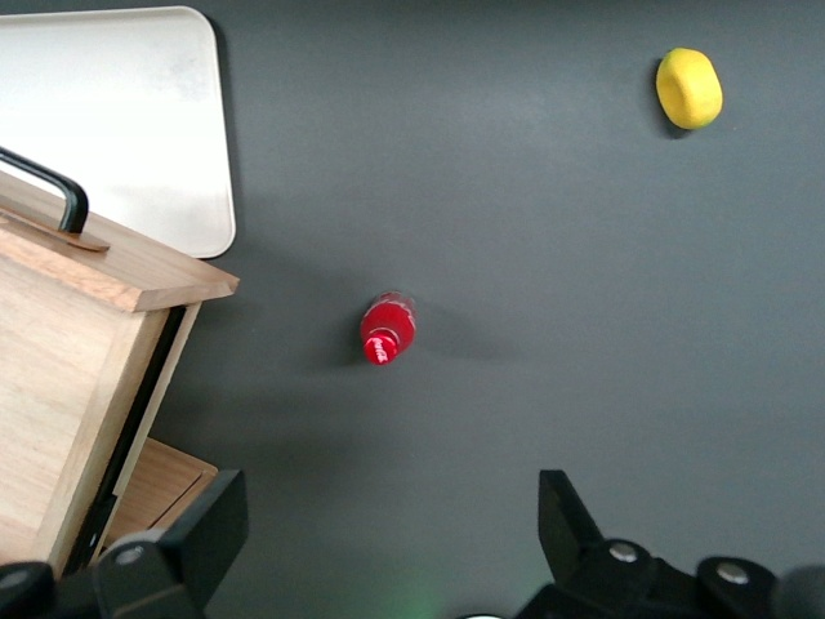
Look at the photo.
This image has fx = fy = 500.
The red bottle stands 0.193 m high.
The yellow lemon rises 0.047 m from the table.
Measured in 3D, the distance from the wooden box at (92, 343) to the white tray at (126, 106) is 0.327 m.
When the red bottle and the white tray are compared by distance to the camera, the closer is the red bottle.
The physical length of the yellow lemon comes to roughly 0.088 m.
